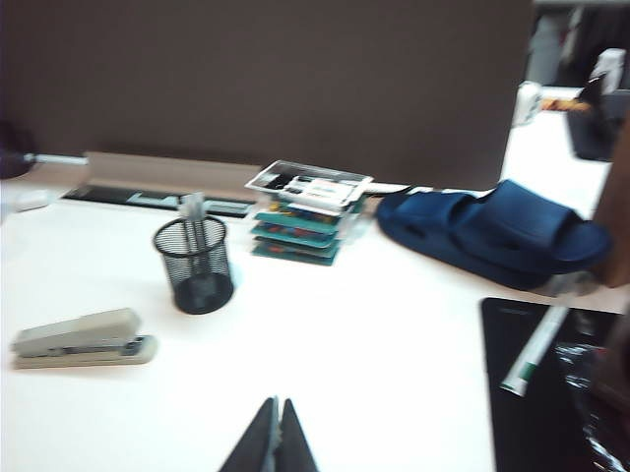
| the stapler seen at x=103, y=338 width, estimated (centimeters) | 6 |
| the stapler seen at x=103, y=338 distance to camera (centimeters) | 50 |
